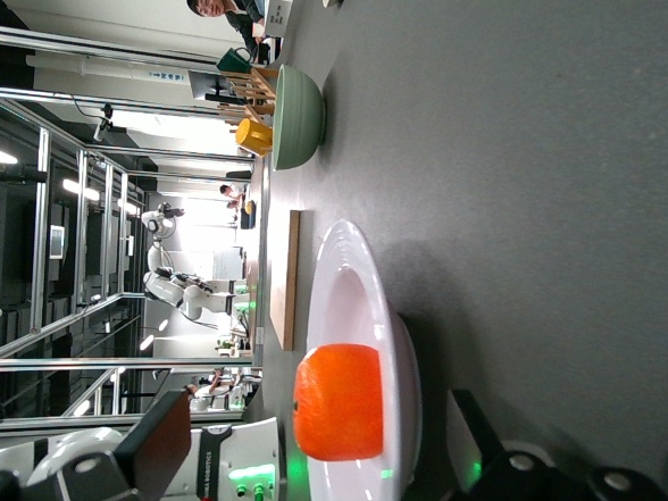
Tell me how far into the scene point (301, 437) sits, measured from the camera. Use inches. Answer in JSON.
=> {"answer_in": 9.6}
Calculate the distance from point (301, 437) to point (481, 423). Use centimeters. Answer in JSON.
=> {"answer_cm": 14.6}
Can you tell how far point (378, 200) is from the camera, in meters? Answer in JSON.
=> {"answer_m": 0.323}
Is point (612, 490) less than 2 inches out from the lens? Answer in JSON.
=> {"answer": false}
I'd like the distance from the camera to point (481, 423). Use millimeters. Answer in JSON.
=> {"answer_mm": 124}
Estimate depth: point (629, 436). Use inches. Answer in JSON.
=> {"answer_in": 4.4}
